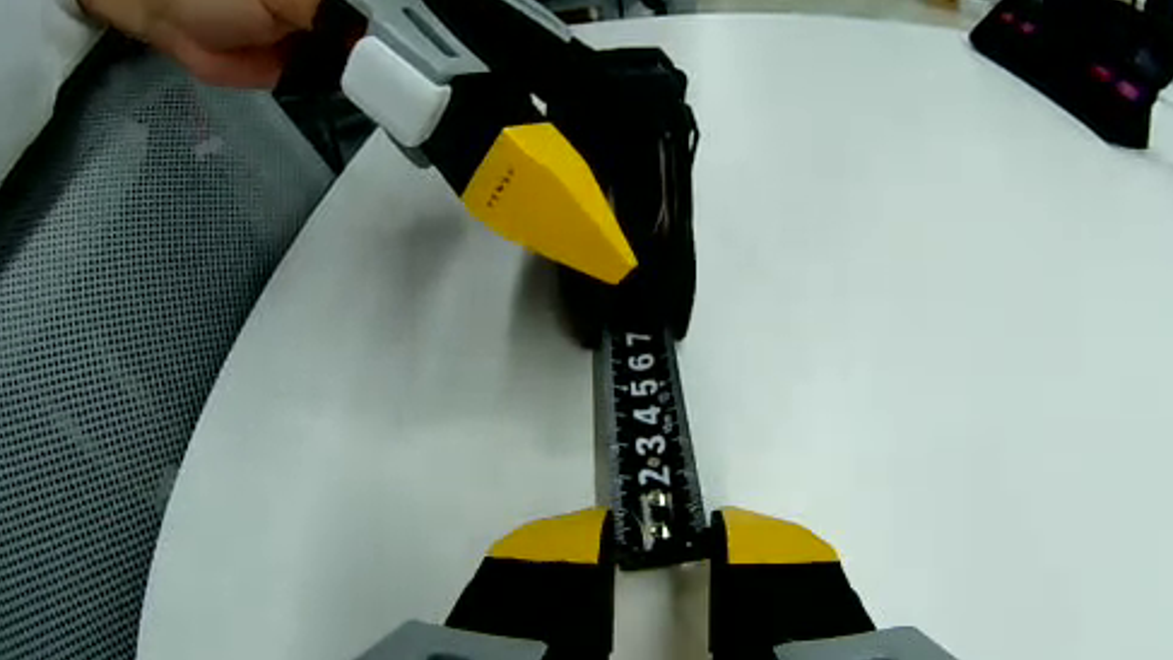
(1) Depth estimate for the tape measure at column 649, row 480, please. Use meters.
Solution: 0.115 meters
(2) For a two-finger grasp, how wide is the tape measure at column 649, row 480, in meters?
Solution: 0.022 meters
